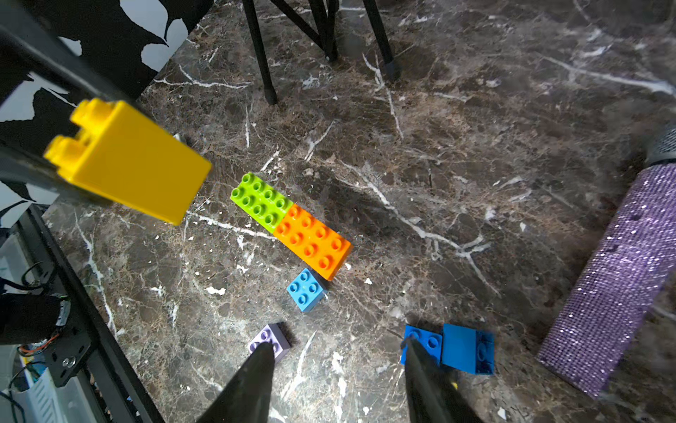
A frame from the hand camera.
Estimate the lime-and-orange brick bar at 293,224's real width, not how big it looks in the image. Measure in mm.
31 mm

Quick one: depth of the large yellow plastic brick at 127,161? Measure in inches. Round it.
4 in

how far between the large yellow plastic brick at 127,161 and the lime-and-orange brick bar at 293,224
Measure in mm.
121 mm

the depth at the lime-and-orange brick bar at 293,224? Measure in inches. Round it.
8 in

